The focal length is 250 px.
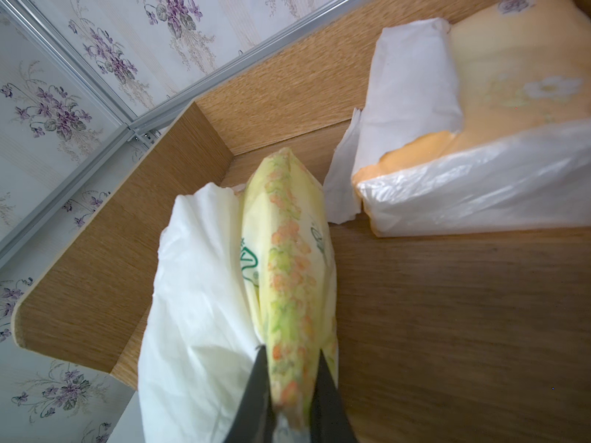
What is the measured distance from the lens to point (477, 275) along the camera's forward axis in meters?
0.117

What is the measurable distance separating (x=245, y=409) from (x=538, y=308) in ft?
0.375

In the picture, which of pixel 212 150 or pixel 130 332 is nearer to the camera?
pixel 130 332

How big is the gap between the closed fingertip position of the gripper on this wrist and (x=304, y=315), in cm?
3.0

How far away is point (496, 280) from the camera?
4.46 inches

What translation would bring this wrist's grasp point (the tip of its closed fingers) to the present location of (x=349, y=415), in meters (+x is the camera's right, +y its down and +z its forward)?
(0.027, 0.028, 0.014)

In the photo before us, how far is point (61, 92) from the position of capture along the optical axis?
524 millimetres

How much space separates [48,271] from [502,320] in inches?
10.52

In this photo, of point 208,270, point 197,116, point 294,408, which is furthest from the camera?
point 197,116

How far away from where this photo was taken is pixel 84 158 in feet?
1.835

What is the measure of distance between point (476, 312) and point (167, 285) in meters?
0.134

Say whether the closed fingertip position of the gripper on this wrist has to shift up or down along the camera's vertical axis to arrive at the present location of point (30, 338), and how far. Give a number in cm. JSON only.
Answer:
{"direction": "down", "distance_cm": 2.3}

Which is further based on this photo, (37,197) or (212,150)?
(37,197)

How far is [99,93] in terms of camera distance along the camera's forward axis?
55.7cm

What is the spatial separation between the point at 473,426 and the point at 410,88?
132 millimetres

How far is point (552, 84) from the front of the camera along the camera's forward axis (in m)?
0.095

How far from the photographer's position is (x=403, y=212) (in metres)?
0.126

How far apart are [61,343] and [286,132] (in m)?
0.260

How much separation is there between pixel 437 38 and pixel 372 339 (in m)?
0.152

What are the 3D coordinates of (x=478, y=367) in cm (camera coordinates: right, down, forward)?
(7.0, 5.2, 9.9)

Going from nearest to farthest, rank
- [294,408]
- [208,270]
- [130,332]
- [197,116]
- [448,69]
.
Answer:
[294,408] < [208,270] < [448,69] < [130,332] < [197,116]

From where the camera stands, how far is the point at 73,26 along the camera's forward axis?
1.547 ft

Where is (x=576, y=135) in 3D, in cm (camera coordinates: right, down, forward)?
(9.0, -2.6, 8.5)

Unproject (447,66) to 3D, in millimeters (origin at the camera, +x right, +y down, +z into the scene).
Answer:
(72, -69, 122)

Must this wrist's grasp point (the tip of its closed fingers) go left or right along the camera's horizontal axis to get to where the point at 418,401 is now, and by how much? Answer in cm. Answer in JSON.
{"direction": "right", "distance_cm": 5.3}

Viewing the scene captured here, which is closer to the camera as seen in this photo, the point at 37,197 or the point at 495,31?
the point at 495,31

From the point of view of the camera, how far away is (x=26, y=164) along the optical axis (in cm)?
48.4
